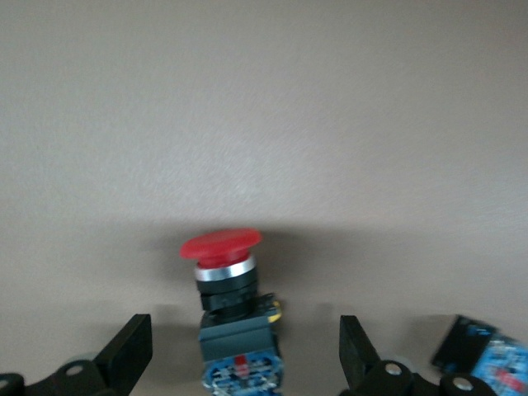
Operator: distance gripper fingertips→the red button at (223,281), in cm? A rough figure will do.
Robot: 4 cm.
